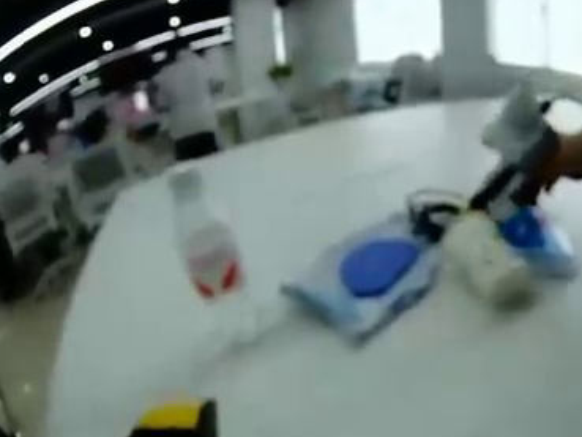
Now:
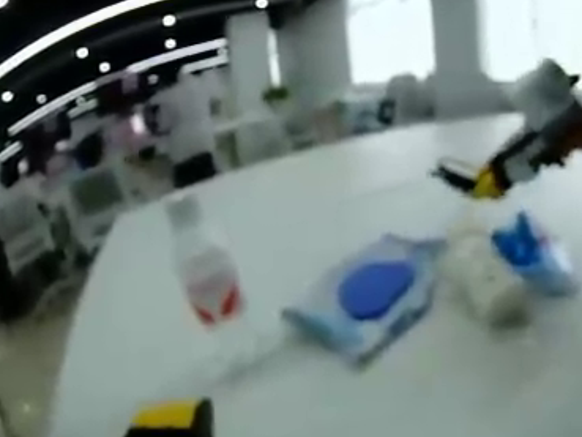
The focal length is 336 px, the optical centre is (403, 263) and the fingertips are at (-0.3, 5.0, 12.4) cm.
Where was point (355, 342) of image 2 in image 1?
[355, 320]
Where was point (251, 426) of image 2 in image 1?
[251, 405]
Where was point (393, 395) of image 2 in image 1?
[393, 374]
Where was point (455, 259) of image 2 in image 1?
[455, 239]
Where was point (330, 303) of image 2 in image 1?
[331, 280]
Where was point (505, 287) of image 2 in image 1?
[506, 270]
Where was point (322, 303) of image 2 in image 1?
[323, 280]
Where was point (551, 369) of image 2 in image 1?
[552, 353]
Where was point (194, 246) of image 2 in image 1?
[196, 221]
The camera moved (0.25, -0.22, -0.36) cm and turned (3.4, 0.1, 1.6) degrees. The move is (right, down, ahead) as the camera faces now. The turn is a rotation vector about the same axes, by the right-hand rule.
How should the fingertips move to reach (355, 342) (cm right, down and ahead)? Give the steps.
Same point in image 1: (355, 320)
Lens distortion: small
Corrected for the turn = (355, 320) rotated by (-3.4, -0.1, -1.6) degrees = (356, 342)
Shift in x = 356 - 355 = 1 px, too small to triangulate
Estimated depth ≈ 31.2 cm
Right of the camera ≈ -4.5 cm
Down from the camera ≈ 7.5 cm
From the fingertips = (right, down, depth) - fingertips = (-4.5, 7.5, 31.2) - (-0.3, 5.0, 12.4) = (-4.2, 2.5, 18.8) cm
Between the fingers? no
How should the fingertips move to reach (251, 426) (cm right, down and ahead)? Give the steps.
Same point in image 1: (251, 405)
Lens distortion: too large to triangulate
Estimated depth ≈ 24.0 cm
Right of the camera ≈ -12.9 cm
Down from the camera ≈ 13.9 cm
From the fingertips = (right, down, depth) - fingertips = (-12.9, 13.9, 24.0) - (-0.3, 5.0, 12.4) = (-12.6, 8.9, 11.6) cm
Between the fingers? no
